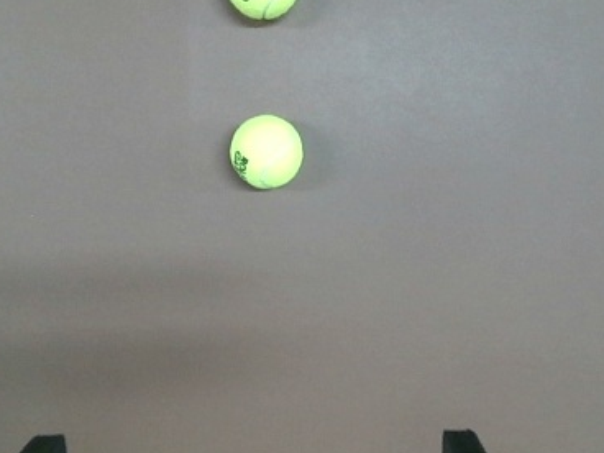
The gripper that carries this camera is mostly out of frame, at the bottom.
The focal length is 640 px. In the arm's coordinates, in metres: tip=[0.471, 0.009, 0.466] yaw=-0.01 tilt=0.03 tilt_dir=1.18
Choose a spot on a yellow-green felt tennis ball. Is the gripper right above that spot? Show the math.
Yellow-green felt tennis ball: pixel (266, 153)
Spot straight below the gripper: (276, 232)
Offset right in the picture ~ -0.007 m
Offset up in the picture ~ 0.077 m
Picture right, in the arm's axes = (cos(yaw), sin(yaw)) = (cos(-0.01), sin(-0.01)) = (1.000, -0.010)
Picture up, in the arm's axes = (-sin(yaw), cos(yaw)) = (0.010, 1.000)
Move = offset right * picture right + offset up * picture up = -0.007 * (1.000, -0.010) + 0.077 * (0.010, 1.000) = (-0.006, 0.077) m
Goal = tip + move = (0.471, 0.009) + (-0.006, 0.077) = (0.465, 0.086) m
Distance to move = sqrt((-0.006)**2 + 0.077**2) = 0.077 m
Lined up (within 0.02 m)? 0.077 >= 0.02, so no
